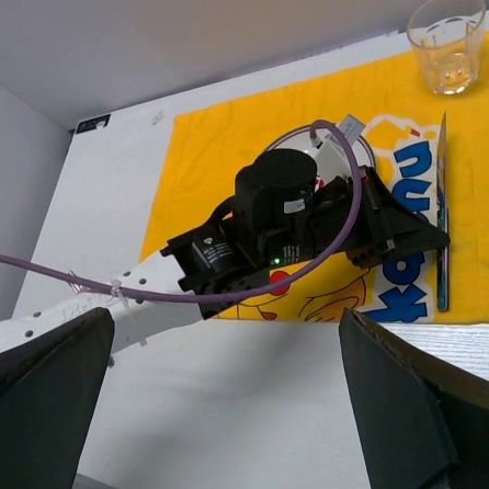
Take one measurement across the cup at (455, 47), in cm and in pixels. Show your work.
True size ≈ 7.7 cm
Opposite edges: (411, 47), (480, 47)
Size in the image = 480 − 411 = 69 px
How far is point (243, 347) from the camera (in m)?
0.575
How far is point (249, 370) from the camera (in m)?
0.559
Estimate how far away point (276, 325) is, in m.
0.561
